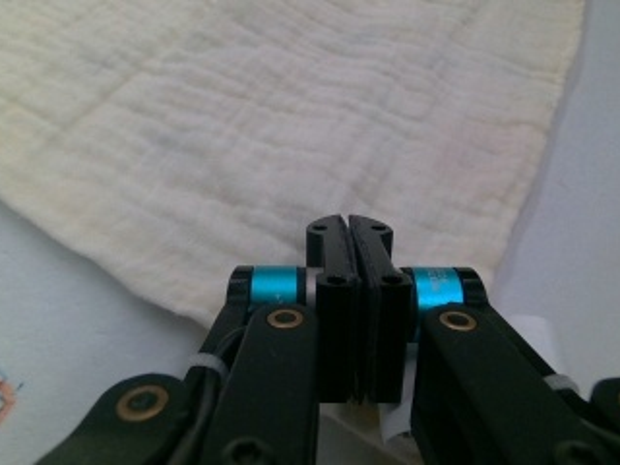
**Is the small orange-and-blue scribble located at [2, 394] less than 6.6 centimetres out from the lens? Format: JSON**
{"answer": false}

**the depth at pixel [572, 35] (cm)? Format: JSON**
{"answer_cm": 17.7}

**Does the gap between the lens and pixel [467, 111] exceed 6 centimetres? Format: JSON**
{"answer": true}

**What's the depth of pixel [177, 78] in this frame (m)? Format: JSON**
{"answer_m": 0.147}

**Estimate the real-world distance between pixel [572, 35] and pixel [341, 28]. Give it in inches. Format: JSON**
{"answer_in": 3.9}

